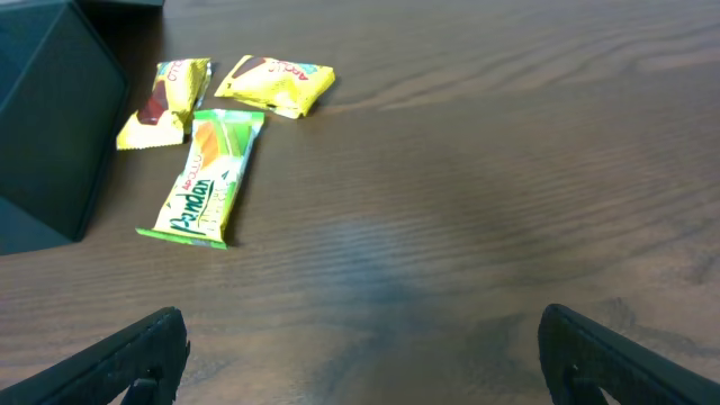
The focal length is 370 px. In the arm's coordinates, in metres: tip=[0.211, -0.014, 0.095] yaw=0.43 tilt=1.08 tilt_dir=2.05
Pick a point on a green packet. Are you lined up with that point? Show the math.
Green packet: pixel (191, 223)
Spot straight below the gripper: (376, 400)
Gap right in the picture: about -0.112 m
Gap up in the picture: about 0.096 m
Picture right, in the arm's axes = (cos(yaw), sin(yaw)) = (cos(0.43), sin(0.43)) = (0.909, 0.417)
Picture up, in the arm's axes = (-sin(yaw), cos(yaw)) = (-0.417, 0.909)
Move = gap right * picture right + gap up * picture up = -0.112 * (0.909, 0.417) + 0.096 * (-0.417, 0.909) = (-0.142, 0.041) m
Goal = tip + move = (0.211, -0.014) + (-0.142, 0.041) = (0.069, 0.027) m
Distance to move = sqrt((-0.142)^2 + 0.041^2) = 0.148 m
Lined up (within 0.02 m)? 0.148 >= 0.02, so no
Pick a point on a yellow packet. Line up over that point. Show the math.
Yellow packet: pixel (276, 84)
Spot straight below the gripper: (376, 400)
Gap right in the picture: about -0.074 m
Gap up in the picture: about 0.222 m
Picture right, in the arm's axes = (cos(yaw), sin(yaw)) = (cos(0.43), sin(0.43)) = (0.909, 0.417)
Picture up, in the arm's axes = (-sin(yaw), cos(yaw)) = (-0.417, 0.909)
Move = gap right * picture right + gap up * picture up = -0.074 * (0.909, 0.417) + 0.222 * (-0.417, 0.909) = (-0.160, 0.171) m
Goal = tip + move = (0.211, -0.014) + (-0.160, 0.171) = (0.051, 0.157) m
Distance to move = sqrt((-0.160)^2 + 0.171^2) = 0.234 m
Already lined up (within 0.02 m)? 0.234 >= 0.02, so no
